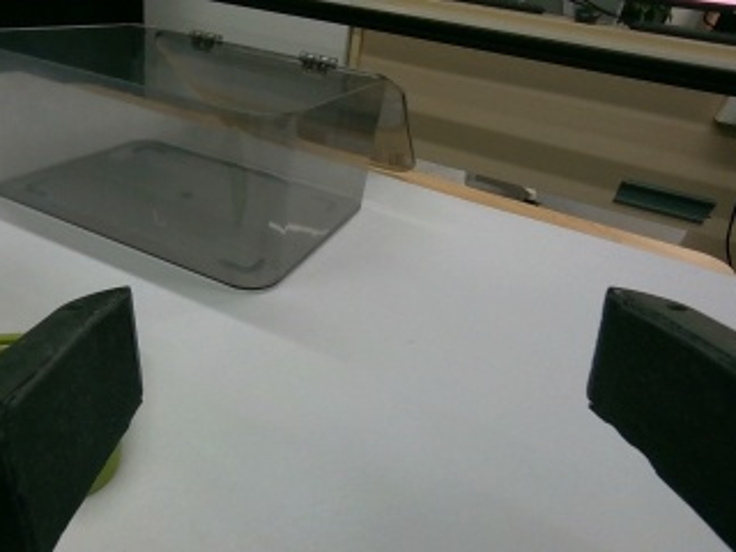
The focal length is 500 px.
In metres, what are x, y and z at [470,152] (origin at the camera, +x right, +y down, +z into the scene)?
(0.285, -0.349, 1.450)

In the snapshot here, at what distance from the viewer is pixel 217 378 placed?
21.1 cm

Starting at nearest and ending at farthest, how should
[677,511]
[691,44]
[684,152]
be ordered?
[677,511] → [691,44] → [684,152]

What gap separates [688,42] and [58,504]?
143.0 cm

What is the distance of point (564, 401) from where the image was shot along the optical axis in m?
0.242

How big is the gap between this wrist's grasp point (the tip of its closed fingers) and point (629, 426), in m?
0.056

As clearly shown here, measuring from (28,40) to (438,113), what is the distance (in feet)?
4.026

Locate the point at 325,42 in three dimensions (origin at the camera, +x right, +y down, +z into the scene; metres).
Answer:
(-0.124, -0.666, 1.415)

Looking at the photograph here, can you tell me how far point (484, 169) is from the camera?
4.793 feet

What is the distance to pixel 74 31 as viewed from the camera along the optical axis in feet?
1.133

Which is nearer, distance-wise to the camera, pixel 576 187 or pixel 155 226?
pixel 155 226

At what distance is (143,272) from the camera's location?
0.268m

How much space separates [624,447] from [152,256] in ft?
0.841

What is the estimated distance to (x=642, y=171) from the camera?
1324 mm

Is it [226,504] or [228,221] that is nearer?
[226,504]

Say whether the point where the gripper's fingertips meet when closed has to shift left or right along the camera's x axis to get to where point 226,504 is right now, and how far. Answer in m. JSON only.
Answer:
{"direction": "left", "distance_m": 0.045}

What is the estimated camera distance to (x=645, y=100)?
123.9cm

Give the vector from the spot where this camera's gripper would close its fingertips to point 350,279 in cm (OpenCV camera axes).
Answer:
(-0.9, -0.4, 18.8)

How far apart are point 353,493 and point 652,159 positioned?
1376mm

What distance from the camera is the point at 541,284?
337mm

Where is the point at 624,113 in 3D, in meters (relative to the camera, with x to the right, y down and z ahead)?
(0.617, -0.394, 1.270)

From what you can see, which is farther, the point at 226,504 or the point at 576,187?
the point at 576,187

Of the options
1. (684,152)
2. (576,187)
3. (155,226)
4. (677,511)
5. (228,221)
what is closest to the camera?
(677,511)

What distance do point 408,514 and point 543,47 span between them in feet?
3.385

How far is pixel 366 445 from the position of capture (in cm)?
19.6

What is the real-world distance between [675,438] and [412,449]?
0.129m

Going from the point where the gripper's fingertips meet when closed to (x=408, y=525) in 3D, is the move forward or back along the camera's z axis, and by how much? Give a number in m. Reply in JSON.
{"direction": "forward", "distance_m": 0.058}
